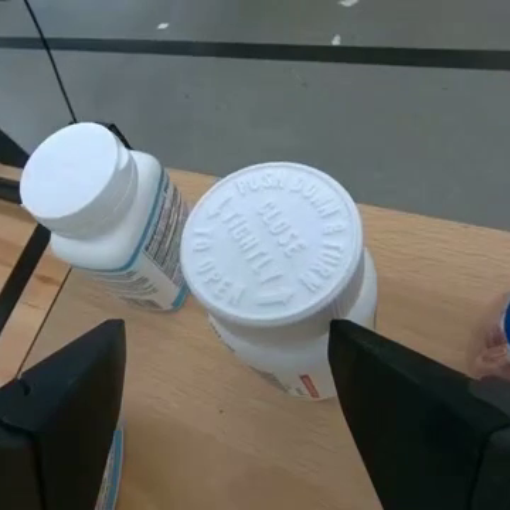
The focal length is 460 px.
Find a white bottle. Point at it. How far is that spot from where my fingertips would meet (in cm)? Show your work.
Where the fingertips would meet: at (233, 337), depth ~ 10.9 cm
White bottle: at (99, 193), depth ~ 14.9 cm
Ahead = object depth - fingertip depth = 14.9 - 10.9 = 4.0 cm
Right of the fingertips ~ -4.0 cm
Down from the fingertips ~ -4.0 cm
Distance = sqrt(ahead**2 + right**2 + down**2) = sqrt(4.0**2 + (-4.0)**2 + (-4.0)**2) = 6.9 cm
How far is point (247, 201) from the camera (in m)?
0.12
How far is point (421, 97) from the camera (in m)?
1.35
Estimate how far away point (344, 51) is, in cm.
152.6
